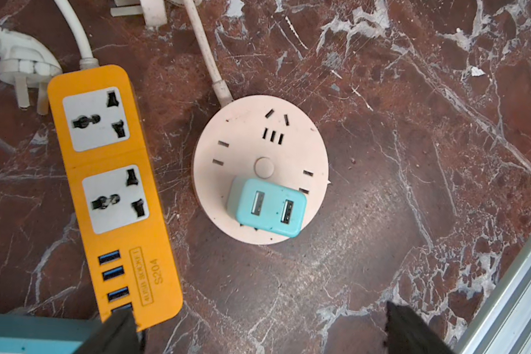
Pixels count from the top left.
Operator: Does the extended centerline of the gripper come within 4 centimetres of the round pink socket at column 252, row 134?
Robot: Yes
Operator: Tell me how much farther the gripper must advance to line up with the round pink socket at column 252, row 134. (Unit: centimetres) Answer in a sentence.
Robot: The round pink socket at column 252, row 134 lies ahead of the gripper tips, along the gripper axis, by 15.1 centimetres.
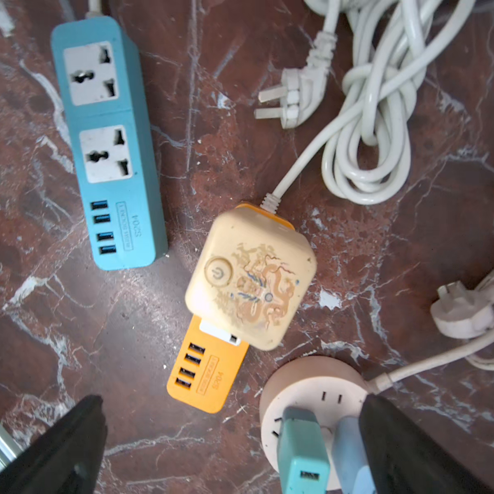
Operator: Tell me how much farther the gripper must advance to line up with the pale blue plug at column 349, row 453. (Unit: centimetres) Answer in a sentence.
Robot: The pale blue plug at column 349, row 453 lies ahead of the gripper tips, along the gripper axis, by 5.5 centimetres.
